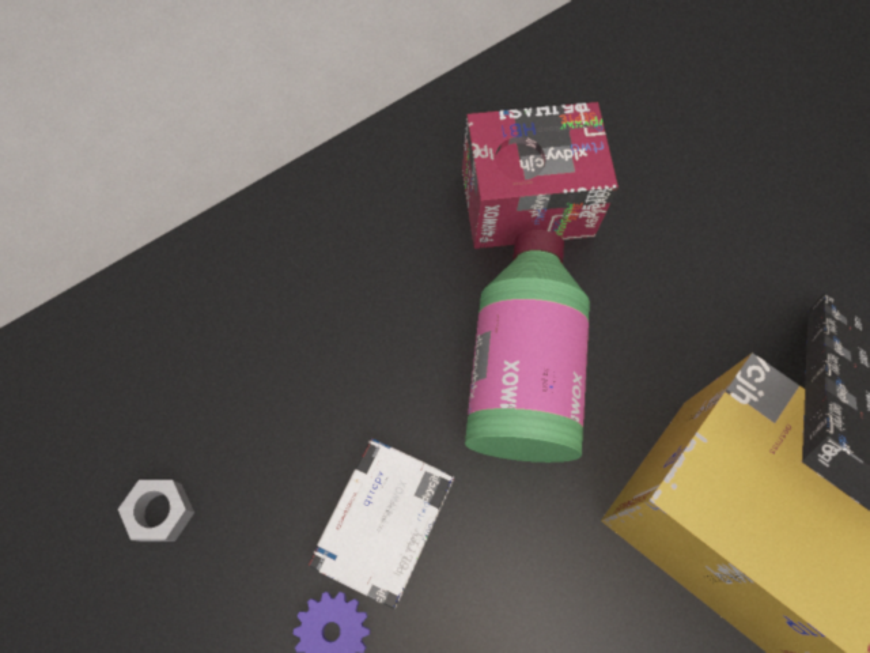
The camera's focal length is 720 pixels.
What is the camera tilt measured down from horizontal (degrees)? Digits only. 70
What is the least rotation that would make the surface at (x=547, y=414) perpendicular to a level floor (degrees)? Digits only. 75
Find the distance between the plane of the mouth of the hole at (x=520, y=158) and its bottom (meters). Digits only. 0.007
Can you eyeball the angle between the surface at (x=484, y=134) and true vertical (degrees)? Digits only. 90
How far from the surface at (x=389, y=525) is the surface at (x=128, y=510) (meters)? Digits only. 0.145
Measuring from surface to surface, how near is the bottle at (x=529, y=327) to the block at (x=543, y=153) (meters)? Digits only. 0.012
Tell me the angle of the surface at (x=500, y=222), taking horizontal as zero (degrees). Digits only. 90
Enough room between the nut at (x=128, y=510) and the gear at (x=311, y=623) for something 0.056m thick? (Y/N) Y
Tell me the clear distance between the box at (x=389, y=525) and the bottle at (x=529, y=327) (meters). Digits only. 0.018
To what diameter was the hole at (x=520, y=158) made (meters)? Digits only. 0.030
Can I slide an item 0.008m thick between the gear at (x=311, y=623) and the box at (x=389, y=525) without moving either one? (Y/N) N
